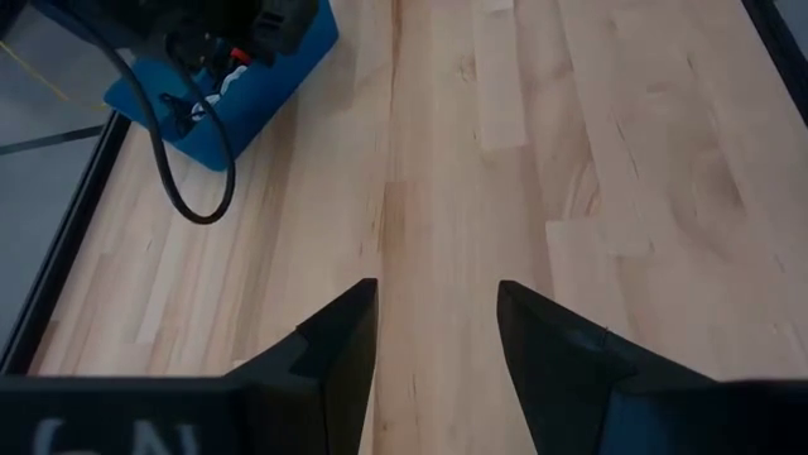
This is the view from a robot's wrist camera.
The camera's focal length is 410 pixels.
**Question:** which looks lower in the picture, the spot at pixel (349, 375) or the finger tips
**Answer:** the spot at pixel (349, 375)

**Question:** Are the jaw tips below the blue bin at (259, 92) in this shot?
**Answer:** yes

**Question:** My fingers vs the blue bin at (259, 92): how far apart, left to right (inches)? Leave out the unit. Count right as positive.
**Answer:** -7.1

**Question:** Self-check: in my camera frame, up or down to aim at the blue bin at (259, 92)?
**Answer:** up

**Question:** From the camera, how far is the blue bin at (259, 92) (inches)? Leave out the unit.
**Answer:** 18.2

